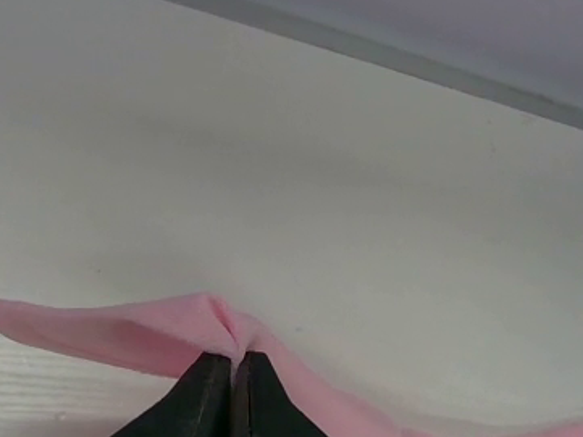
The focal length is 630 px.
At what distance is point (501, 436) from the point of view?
0.340m

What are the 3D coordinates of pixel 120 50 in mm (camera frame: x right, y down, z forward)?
(-93, -90, 347)

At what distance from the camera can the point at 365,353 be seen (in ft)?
1.074

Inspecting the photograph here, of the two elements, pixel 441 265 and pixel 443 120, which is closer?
pixel 441 265

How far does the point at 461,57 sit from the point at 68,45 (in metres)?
0.273

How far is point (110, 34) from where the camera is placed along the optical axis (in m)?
0.349

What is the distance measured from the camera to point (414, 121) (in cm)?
41.8

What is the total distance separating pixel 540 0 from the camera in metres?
0.430

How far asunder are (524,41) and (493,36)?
0.023 metres

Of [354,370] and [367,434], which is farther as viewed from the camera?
[354,370]

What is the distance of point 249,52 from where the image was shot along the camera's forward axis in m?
0.385

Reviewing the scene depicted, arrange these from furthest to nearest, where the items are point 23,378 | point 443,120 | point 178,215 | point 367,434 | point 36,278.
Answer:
point 443,120
point 178,215
point 367,434
point 36,278
point 23,378

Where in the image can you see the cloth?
(134,334)

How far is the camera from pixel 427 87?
437 mm

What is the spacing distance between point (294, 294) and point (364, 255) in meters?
0.052

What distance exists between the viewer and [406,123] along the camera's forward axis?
0.414 m

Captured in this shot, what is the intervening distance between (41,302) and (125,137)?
9.8 cm

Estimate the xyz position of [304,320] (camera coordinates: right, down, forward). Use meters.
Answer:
(0.006, 0.052, 0.321)
